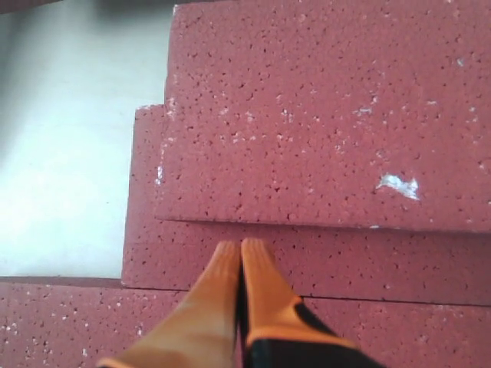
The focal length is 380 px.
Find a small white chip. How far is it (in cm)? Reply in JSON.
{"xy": [397, 184], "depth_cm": 17.3}
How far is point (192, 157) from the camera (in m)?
0.19
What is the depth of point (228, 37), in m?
0.20
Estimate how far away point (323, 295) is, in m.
0.21
